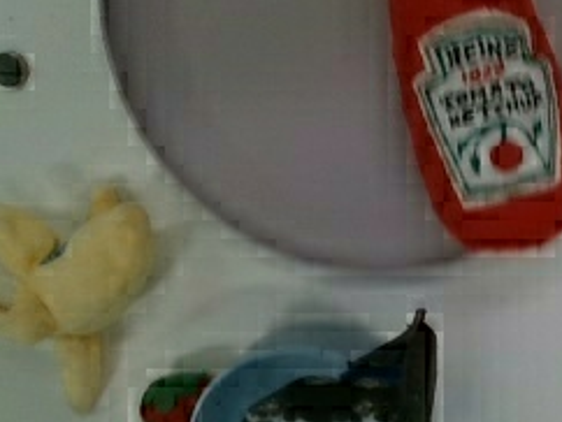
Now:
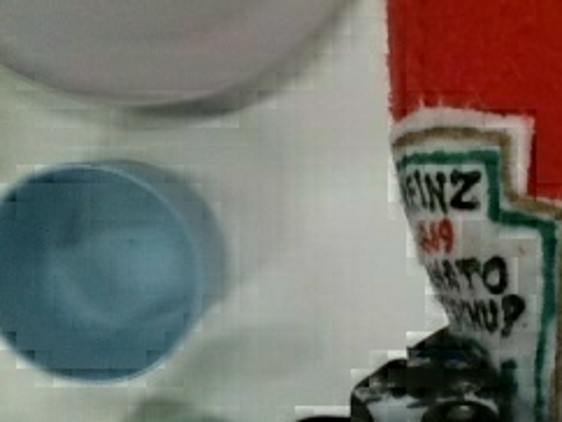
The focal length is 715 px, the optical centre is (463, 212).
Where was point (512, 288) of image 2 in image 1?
moved
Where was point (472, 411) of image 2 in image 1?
on the gripper
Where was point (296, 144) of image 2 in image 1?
out of view
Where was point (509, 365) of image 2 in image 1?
moved
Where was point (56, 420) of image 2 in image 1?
out of view
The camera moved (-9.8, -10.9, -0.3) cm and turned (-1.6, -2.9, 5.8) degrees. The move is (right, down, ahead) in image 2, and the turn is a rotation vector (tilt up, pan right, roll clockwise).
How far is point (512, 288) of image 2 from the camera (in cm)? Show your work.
Same point in image 1: it moved, so can't triangulate
Depth ≈ 12.5 cm
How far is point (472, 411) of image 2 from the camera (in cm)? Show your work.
Same point in image 1: it moves with the camera, so can't triangulate
Depth ≈ 10.9 cm
